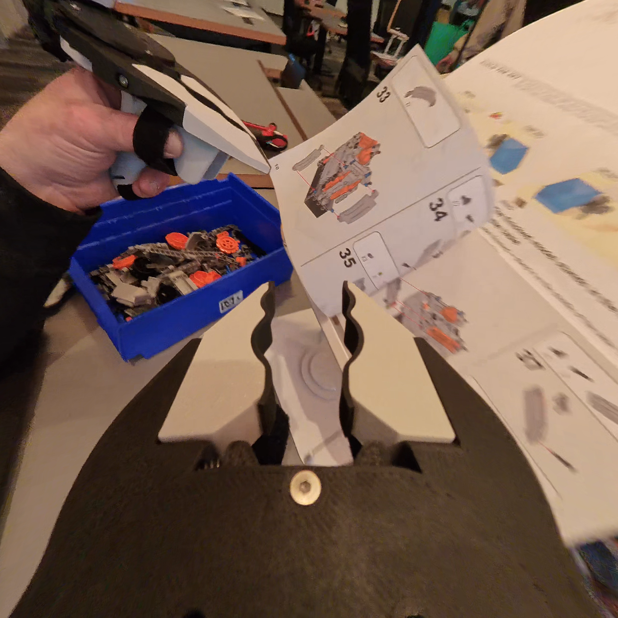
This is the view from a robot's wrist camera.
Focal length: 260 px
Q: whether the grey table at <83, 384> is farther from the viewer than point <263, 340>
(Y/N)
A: Y
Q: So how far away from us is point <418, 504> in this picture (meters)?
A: Roughly 0.047 m.
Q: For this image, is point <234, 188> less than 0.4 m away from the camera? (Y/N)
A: N
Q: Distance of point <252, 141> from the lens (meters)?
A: Roughly 0.199 m from the viewpoint.
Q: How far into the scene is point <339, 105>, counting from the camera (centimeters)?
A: 337.9 cm from the camera.
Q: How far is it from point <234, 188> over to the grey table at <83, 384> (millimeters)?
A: ~386 mm
